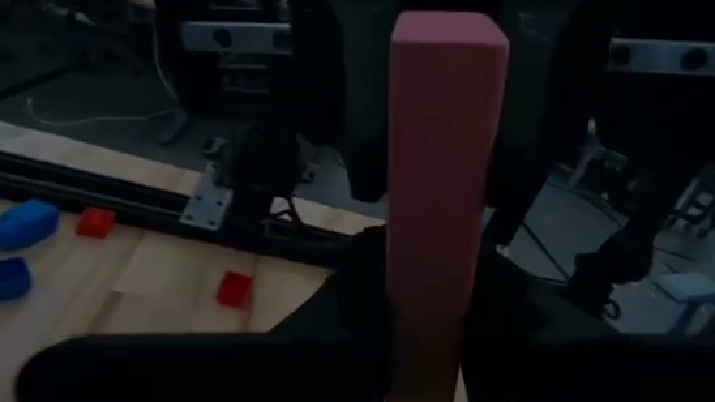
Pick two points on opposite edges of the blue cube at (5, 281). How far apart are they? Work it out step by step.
True span ≈ 3.8 cm
Endpoints: (2, 259), (9, 299)
Span in the image = √((9 − 2)² + (299 − 259)²) = 41 px
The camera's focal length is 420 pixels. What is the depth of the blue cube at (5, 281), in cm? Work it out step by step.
Distance from the camera = focal length × true span / span in the image = 420 × 3.8 / 41 = 38.9 cm
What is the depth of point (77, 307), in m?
0.409
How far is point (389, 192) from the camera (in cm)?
6.4
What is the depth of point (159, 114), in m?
2.618
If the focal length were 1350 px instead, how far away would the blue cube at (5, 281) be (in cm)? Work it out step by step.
Distance from the camera = focal length × true span / span in the image = 1350 × 3.8 / 41 = 125.1 cm
